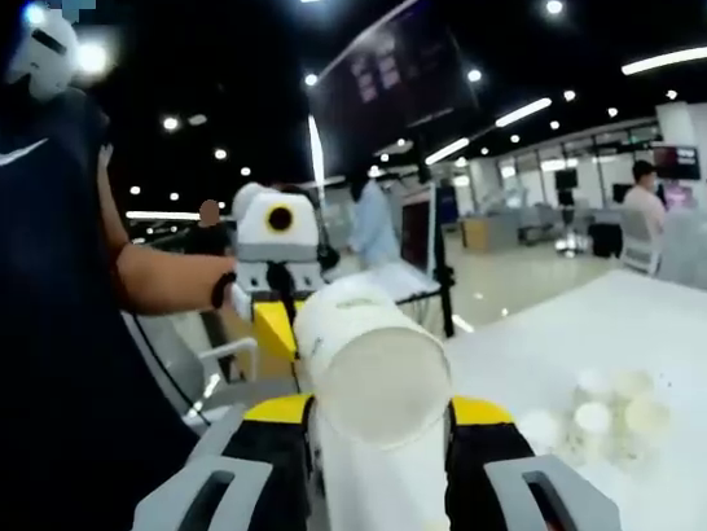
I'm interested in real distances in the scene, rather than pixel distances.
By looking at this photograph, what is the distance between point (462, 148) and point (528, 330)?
18.037 ft

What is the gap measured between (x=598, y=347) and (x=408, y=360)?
2.017ft

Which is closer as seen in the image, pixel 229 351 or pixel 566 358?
pixel 566 358

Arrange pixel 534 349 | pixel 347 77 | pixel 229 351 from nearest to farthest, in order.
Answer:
1. pixel 534 349
2. pixel 347 77
3. pixel 229 351

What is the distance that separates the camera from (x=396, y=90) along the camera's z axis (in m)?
0.55

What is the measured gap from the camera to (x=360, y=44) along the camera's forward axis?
57.6 centimetres

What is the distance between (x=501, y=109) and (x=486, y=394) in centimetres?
486.6

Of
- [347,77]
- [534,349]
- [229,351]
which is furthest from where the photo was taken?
[229,351]

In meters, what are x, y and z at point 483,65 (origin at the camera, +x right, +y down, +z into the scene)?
(1.533, -2.513, 2.437)

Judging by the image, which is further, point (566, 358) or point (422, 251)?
point (422, 251)

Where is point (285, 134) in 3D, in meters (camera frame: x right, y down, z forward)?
(-1.083, -2.047, 3.848)

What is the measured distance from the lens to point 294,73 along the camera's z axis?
2405 millimetres

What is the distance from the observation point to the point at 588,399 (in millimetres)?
230

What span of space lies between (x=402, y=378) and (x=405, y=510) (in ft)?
0.98

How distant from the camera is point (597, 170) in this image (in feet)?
10.65

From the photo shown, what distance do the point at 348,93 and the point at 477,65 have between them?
9.972 feet

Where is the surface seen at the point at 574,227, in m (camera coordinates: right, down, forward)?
(3.823, -0.726, 3.626)

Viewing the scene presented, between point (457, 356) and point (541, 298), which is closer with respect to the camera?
point (457, 356)

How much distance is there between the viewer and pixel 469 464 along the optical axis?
0.06 metres

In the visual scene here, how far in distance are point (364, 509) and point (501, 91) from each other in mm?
4580

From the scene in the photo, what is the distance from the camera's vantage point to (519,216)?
14.440 feet

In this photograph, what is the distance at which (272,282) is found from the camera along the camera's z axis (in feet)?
0.82

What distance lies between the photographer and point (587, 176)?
3.46 m
